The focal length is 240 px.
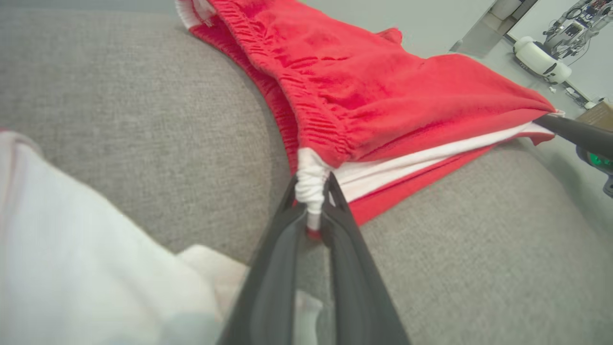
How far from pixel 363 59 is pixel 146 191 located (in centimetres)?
13.2

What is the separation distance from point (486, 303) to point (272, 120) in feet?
0.472

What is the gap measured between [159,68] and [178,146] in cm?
5.4

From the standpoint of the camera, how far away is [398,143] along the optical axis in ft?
0.434

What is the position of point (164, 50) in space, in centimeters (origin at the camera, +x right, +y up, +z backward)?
(-8.2, 6.5, -12.9)

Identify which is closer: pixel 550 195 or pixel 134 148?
pixel 134 148

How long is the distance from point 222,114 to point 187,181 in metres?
0.041

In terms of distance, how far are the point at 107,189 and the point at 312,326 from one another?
8.5cm

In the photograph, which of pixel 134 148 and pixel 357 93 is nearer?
pixel 134 148

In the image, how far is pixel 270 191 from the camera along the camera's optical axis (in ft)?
0.331

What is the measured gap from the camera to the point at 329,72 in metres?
0.130

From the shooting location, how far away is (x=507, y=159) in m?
0.204

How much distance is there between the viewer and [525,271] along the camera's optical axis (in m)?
0.136

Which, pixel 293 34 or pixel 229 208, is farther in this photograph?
pixel 293 34

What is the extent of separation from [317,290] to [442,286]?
2.53 inches

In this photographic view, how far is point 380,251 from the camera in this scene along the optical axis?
0.104m

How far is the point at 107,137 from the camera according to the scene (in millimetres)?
89

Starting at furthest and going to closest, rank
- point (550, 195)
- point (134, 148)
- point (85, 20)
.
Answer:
point (550, 195), point (85, 20), point (134, 148)

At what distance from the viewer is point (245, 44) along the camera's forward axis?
135mm

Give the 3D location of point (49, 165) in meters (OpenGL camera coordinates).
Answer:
(-0.089, 0.000, -0.075)

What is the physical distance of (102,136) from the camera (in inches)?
3.47

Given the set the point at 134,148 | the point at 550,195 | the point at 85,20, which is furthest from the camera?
the point at 550,195

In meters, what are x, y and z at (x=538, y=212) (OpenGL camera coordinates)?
(0.187, -0.038, -0.179)
